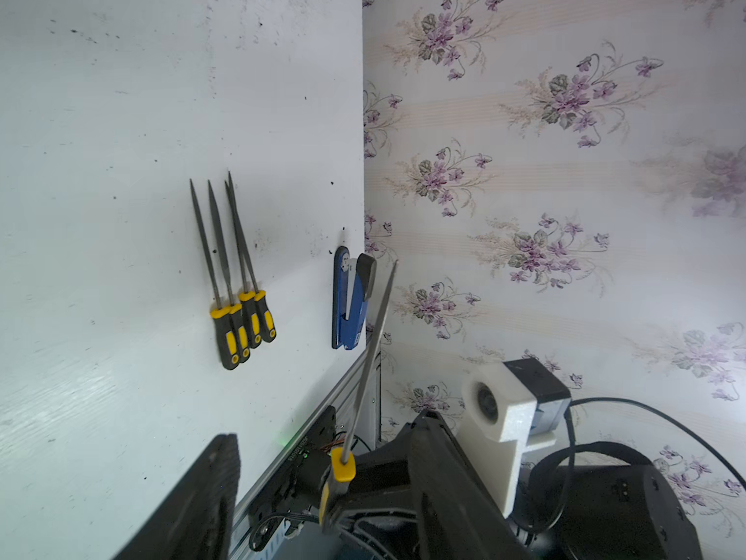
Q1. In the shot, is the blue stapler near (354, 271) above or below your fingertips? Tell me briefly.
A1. The blue stapler near (354, 271) appears above the fingertips in the shot.

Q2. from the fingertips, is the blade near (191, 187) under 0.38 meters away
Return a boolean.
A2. True

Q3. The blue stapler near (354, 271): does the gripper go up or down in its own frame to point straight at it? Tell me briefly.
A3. It's down.

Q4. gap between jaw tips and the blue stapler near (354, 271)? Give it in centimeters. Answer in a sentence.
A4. The Euclidean distance from the gripper fingertips to the blue stapler near (354, 271) is 43 centimeters.

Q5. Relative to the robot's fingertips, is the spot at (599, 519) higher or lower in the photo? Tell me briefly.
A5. The spot at (599, 519) is lower in the photo.

